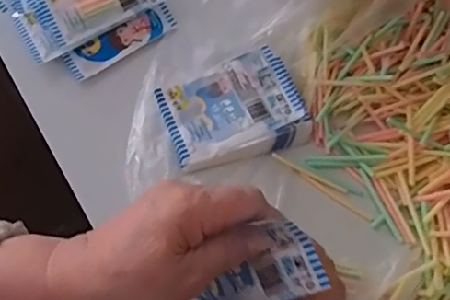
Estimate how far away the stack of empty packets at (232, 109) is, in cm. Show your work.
Edge pixels: (169, 137), (297, 88)
Physical size ~ 11.2 cm
Apparent size = sqrt((297 - 169)**2 + (137 - 88)**2) = 137 px
Focal length ~ 530 px
Distance from the camera = focal length * physical size / apparent size = 530 * 11.2 / 137 = 43.3 cm
